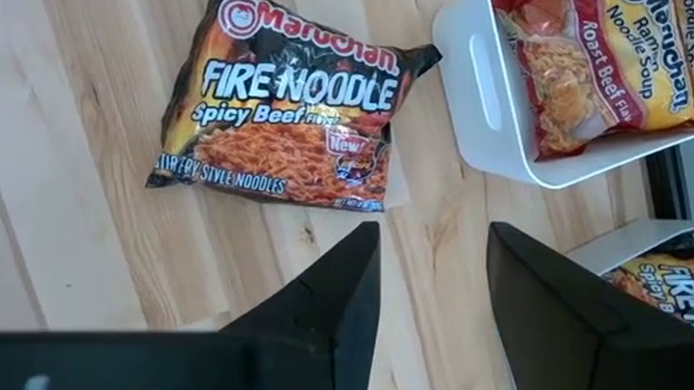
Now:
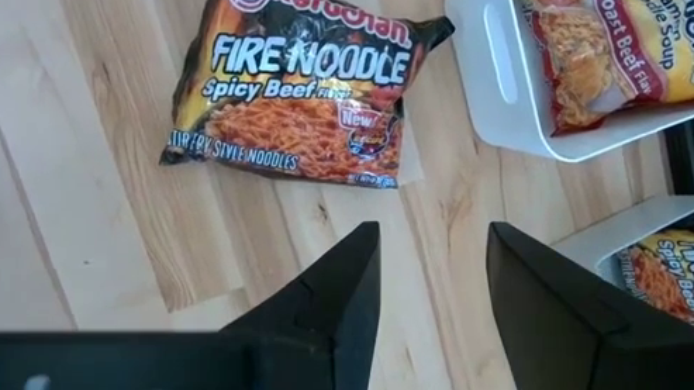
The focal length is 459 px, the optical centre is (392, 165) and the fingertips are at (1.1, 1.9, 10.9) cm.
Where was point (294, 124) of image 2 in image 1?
[282, 148]
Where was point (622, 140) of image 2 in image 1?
[605, 166]
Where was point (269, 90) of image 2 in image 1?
[258, 116]
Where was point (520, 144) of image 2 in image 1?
[504, 169]
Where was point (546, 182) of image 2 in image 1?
[530, 207]
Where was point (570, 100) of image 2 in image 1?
[554, 126]
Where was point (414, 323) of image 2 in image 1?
[399, 346]
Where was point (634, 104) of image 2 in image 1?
[615, 131]
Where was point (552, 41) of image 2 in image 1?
[536, 69]
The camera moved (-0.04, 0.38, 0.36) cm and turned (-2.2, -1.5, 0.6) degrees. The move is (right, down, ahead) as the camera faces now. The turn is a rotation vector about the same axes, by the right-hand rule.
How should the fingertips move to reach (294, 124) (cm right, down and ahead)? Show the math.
Same point in image 1: (282, 148)
Lens distortion: small
Corrected for the turn = (282, 148) rotated by (2.2, 1.5, -0.6) degrees = (294, 132)
Disparity in y = 132 - 124 = 8 px, too small to triangulate
Depth by eye ≈ 24.0 cm
Right of the camera = (x - centre x) · depth / focal length = (294 - 392) · 24.0 / 459 = -5.1 cm
Down from the camera = (y - centre y) · depth / focal length = (124 - 165) · 24.0 / 459 = -2.1 cm
Offset = (right, down, depth) - fingertips = (-5.1, -2.1, 24.0) - (1.1, 1.9, 10.9) = (-6.2, -4.0, 13.1) cm
If I closed now, would that point be between the fingertips? no
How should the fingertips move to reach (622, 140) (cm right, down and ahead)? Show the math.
Same point in image 1: (605, 166)
Lens distortion: small
Corrected for the turn = (605, 166) rotated by (2.2, 1.5, -0.6) degrees = (620, 146)
Disparity in y = 146 - 140 = 6 px, too small to triangulate
Depth by eye ≈ 27.0 cm
Right of the camera ≈ 13.7 cm
Down from the camera ≈ -1.5 cm
Offset = (right, down, depth) - fingertips = (13.7, -1.5, 27.0) - (1.1, 1.9, 10.9) = (12.6, -3.4, 16.1) cm
If I closed now, would that point be between the fingertips? no
